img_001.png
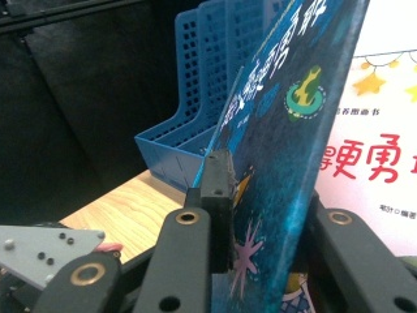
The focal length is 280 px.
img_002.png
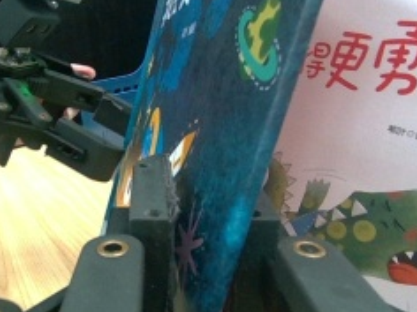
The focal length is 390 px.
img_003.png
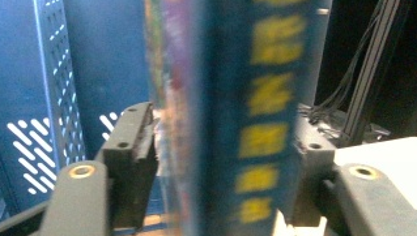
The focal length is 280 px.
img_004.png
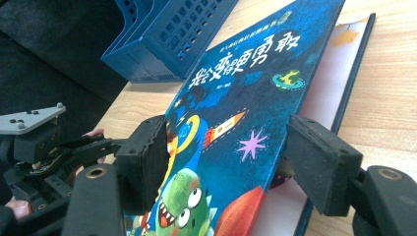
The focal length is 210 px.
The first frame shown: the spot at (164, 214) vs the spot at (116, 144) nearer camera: the spot at (164, 214)
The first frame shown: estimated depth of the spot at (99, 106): 47.3 in
